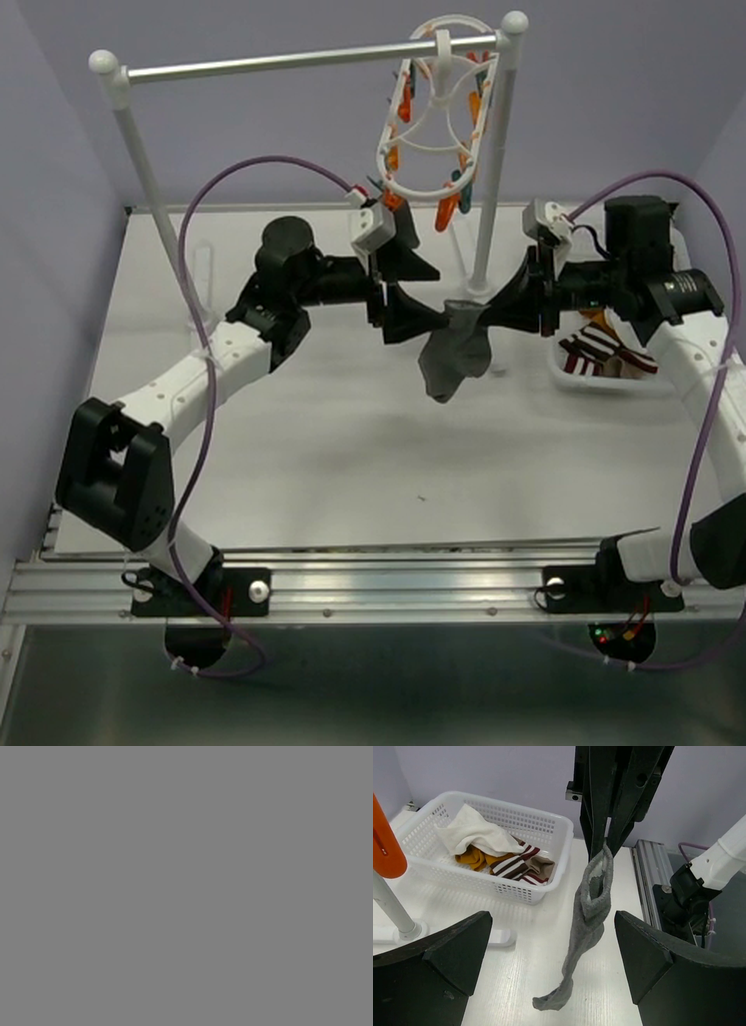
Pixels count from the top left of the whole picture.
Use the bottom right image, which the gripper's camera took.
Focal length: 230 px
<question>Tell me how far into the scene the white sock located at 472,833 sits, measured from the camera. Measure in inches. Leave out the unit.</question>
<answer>21.1</answer>
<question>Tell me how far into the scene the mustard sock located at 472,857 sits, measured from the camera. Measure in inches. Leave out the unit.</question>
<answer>21.6</answer>
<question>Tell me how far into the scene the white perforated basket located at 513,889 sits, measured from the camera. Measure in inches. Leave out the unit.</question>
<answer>17.9</answer>
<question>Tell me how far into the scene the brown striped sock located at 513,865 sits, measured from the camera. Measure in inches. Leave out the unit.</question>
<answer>21.5</answer>
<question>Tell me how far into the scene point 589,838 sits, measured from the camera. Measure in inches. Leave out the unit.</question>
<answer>7.9</answer>
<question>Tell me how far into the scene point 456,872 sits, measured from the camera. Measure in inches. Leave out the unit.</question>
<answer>16.6</answer>
